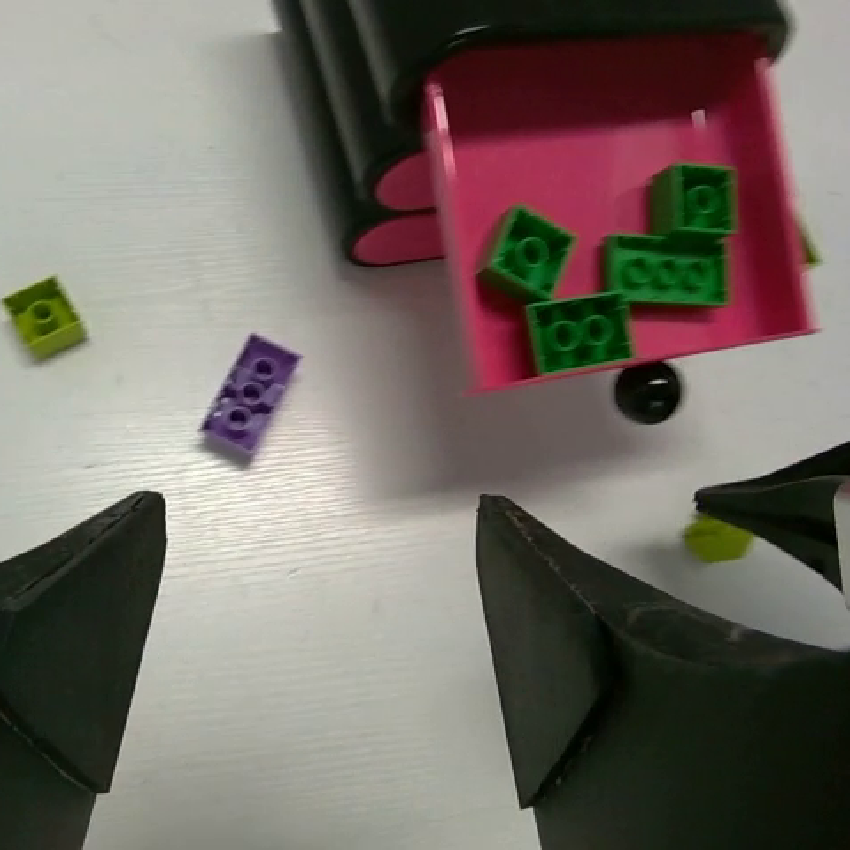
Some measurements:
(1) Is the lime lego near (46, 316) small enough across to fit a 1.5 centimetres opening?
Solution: Nope
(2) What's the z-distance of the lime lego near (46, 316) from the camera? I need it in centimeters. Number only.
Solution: 38.3
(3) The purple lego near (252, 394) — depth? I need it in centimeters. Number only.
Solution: 39.0
